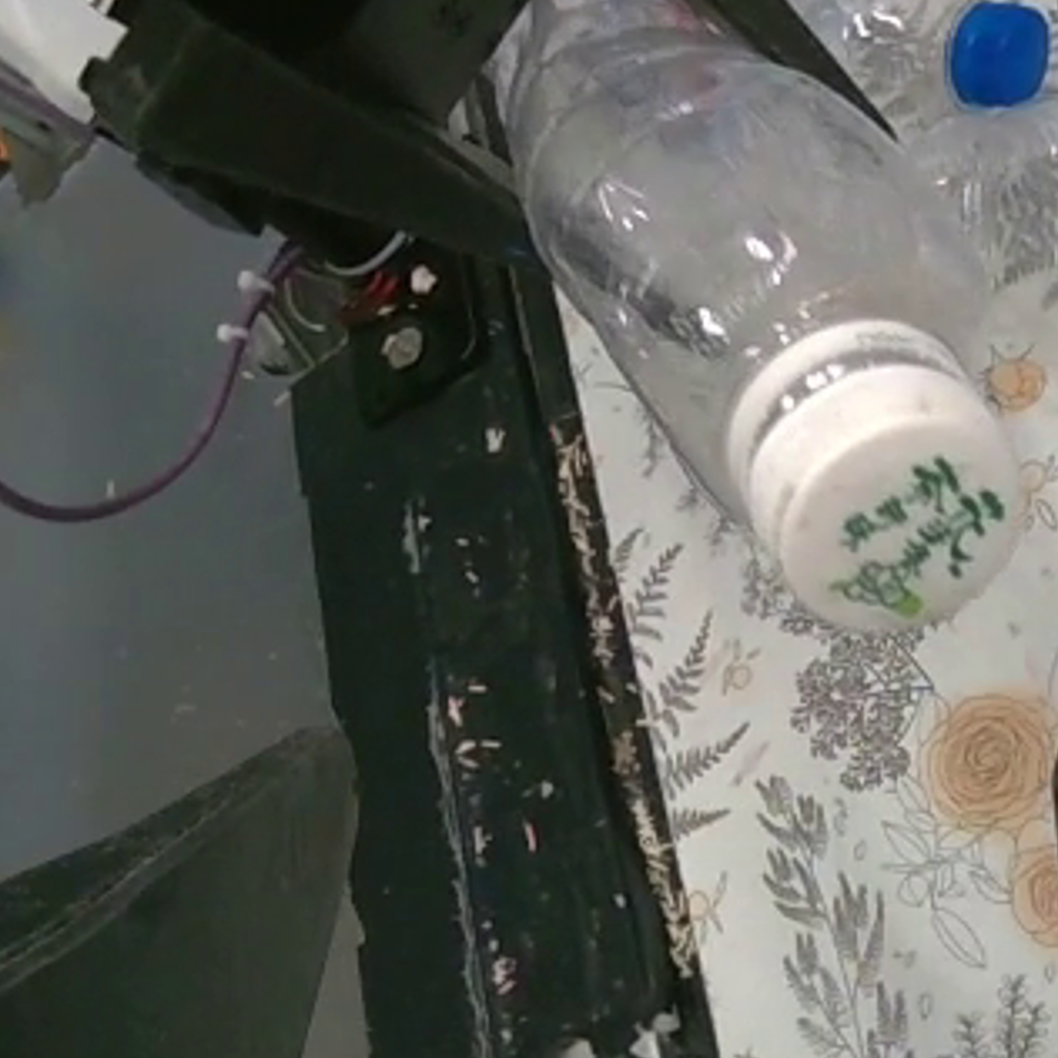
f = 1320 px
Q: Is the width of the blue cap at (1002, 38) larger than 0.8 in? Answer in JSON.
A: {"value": true}
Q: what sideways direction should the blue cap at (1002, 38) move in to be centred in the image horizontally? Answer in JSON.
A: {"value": "left"}
